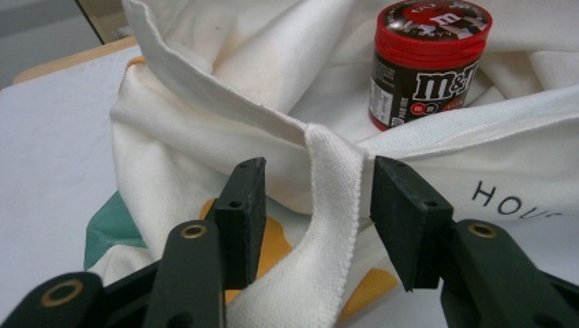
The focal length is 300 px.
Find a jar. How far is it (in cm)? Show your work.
Position in the image: (428, 62)
Edges: (375, 61), (476, 70)
Span in pixels = sqrt((476 - 375)^2 + (70 - 61)^2) = 101 px
Physical span ≈ 5.8 cm
Distance from the camera = focal length * physical span / span in pixels = 300 * 5.8 / 101 = 17.2 cm
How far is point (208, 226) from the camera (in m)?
0.071
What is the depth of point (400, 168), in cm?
9.2
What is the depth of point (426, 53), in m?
0.163
